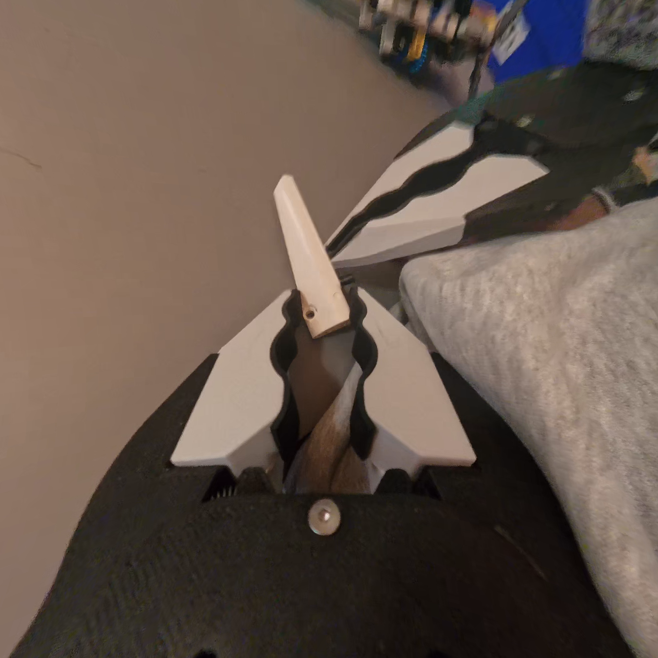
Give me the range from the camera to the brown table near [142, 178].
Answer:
Around 5.0 in
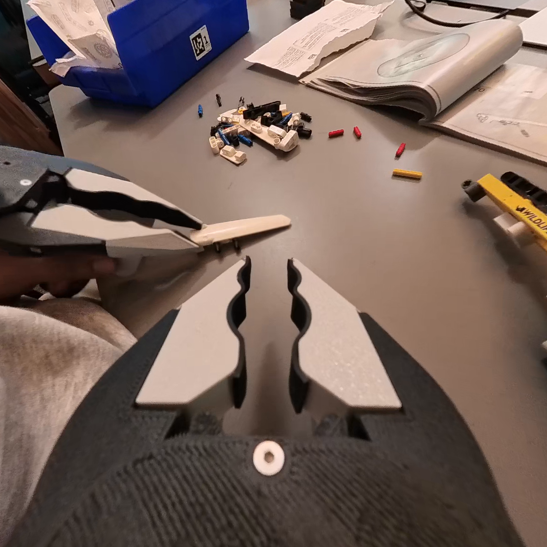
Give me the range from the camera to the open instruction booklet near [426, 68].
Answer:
Around 10.1 in
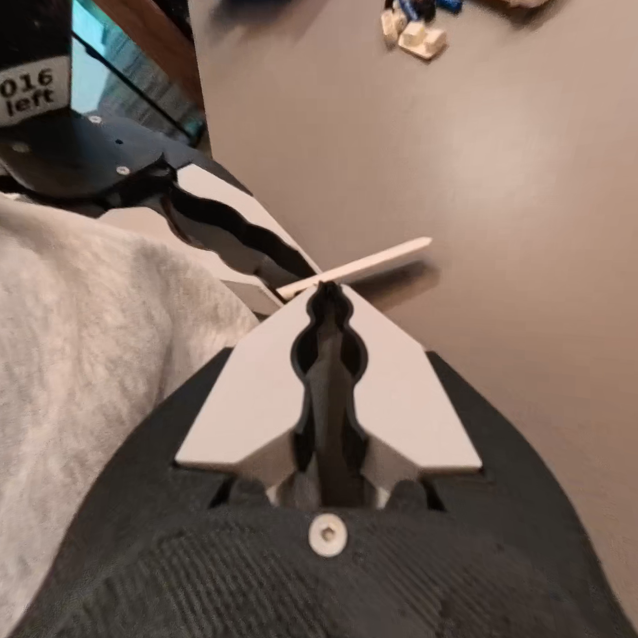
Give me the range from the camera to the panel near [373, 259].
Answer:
Around 5.9 in
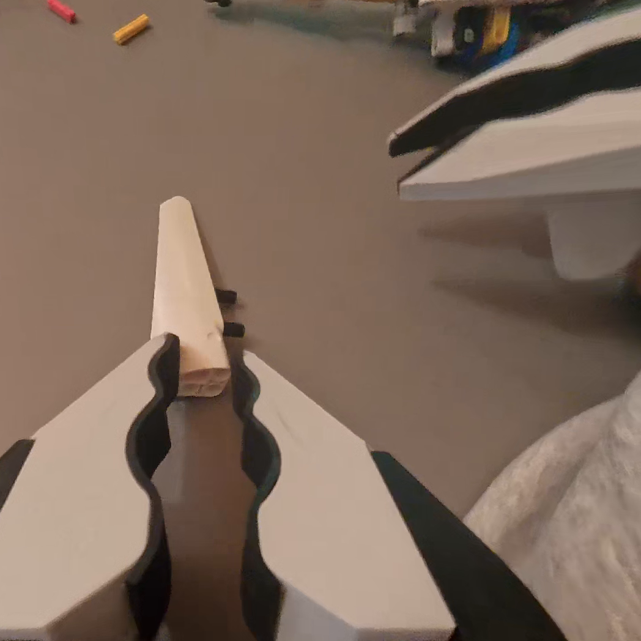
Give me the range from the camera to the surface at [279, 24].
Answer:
Around 11.5 in
